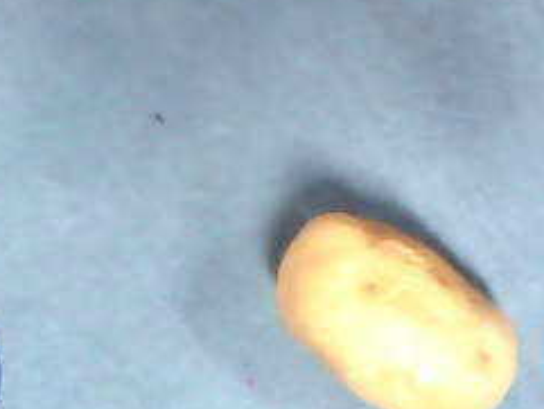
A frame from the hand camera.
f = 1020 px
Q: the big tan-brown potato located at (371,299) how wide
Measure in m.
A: ~0.054 m.
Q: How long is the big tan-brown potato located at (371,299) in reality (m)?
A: ~0.089 m.
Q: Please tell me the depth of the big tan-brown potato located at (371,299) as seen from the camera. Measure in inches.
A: ~13.5 in.
